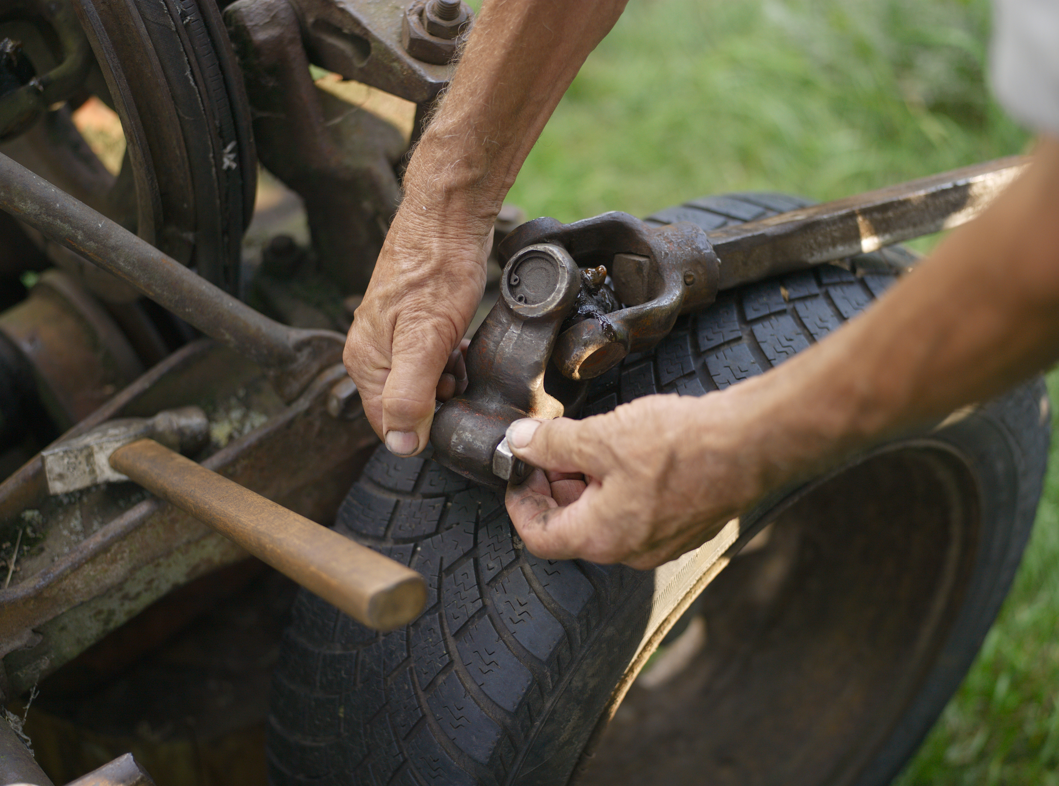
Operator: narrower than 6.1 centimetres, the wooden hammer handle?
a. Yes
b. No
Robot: a. Yes
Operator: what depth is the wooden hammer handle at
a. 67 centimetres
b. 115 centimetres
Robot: a. 67 centimetres
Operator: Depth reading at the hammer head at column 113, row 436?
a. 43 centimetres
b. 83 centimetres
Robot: b. 83 centimetres
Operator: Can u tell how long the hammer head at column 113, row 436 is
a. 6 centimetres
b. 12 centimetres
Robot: b. 12 centimetres
